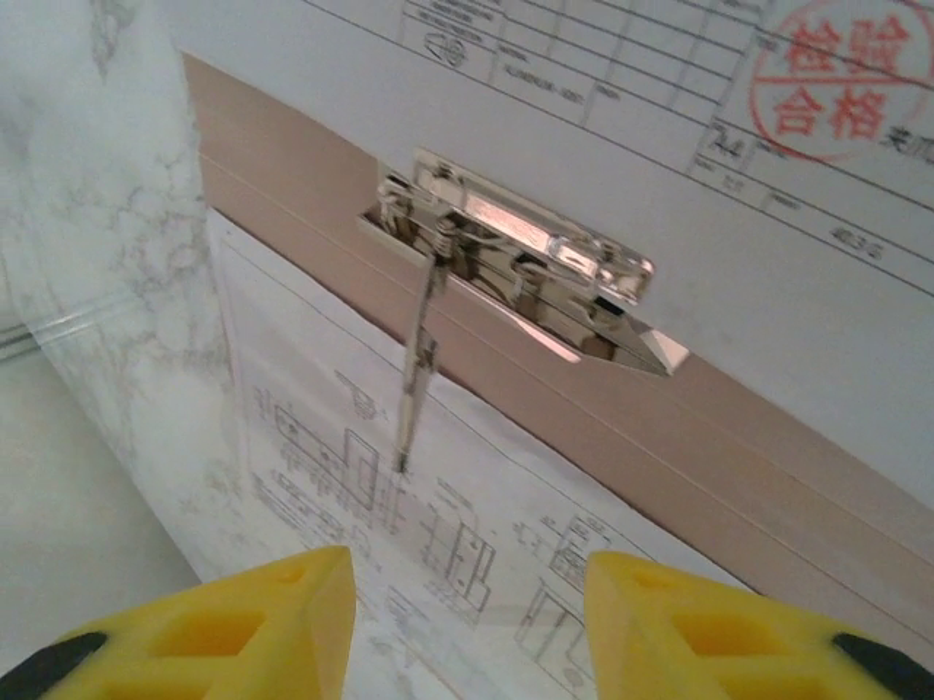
<question>Say the robot moves its gripper 3 centimetres forward in the direction it's pointing. Would the fingertips end up past where they'd be level with the open folder seen at column 628, row 429?</question>
<answer>No.</answer>
<question>Name the horizontal direction in the image that the open folder seen at column 628, row 429 should be moved to align with the gripper.</question>
<answer>Left.</answer>
<question>Against the red stamp seen at column 839, row 75, is the open folder seen at column 628, row 429 positioned right or left in this shot?</question>
<answer>Left.</answer>
<question>so is the metal clip seen at column 511, row 263 more than 6.6 centimetres from the fingertips in a straight line or what?</question>
<answer>Yes.</answer>
<question>Answer farther or closer: relative to the camera, which way must the open folder seen at column 628, row 429 move to reach the red stamp seen at column 839, row 75?</question>
<answer>Closer.</answer>
<question>On screen, must the open folder seen at column 628, row 429 move down or up to reach the red stamp seen at column 839, row 75?</question>
<answer>Up.</answer>
